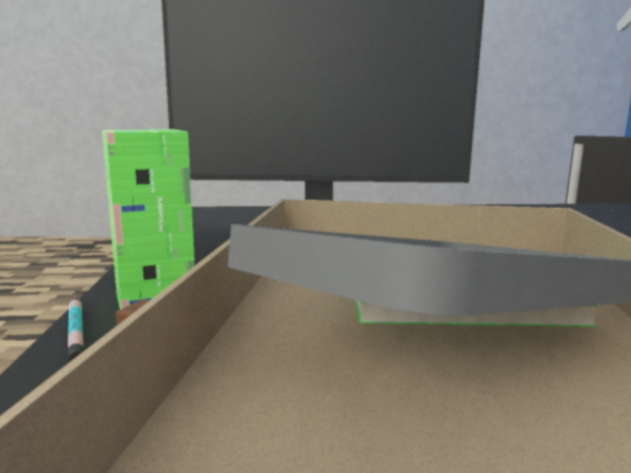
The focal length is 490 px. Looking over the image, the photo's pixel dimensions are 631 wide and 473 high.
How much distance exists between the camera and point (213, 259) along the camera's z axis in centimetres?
42.2

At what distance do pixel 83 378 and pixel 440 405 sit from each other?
225mm

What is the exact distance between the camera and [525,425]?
1.031 ft

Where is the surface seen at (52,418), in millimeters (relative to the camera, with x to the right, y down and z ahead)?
(-118, 82, 218)

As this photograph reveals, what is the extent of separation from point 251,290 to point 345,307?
0.373ft

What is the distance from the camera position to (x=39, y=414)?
0.21 meters

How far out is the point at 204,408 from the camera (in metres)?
0.33

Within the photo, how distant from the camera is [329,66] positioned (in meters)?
0.88

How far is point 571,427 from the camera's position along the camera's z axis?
313mm

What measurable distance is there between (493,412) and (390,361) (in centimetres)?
9.0

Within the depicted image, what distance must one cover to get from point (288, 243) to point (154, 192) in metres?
0.21

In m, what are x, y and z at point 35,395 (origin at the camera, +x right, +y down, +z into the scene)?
(-0.121, 0.069, 0.209)

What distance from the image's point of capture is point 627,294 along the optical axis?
0.37m

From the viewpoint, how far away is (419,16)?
862 mm

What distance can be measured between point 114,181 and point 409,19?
0.64 metres

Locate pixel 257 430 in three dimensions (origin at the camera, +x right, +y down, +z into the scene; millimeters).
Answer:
(-36, 121, 304)

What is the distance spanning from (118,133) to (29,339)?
1949 millimetres

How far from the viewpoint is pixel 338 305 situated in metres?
0.51
